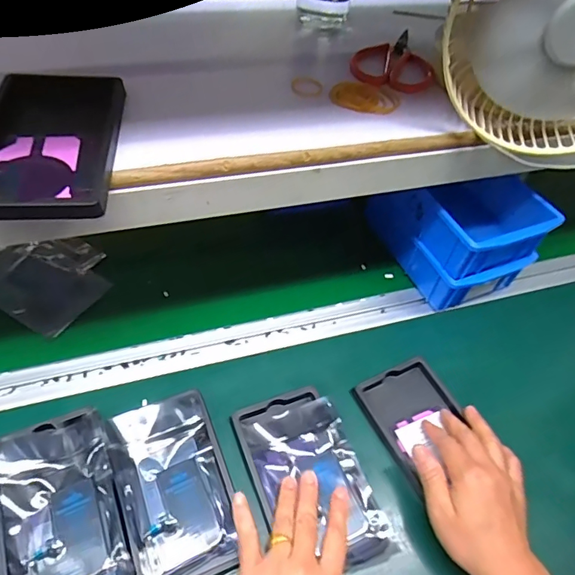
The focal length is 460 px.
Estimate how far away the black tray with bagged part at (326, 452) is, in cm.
42.6
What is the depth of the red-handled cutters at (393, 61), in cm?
47.5
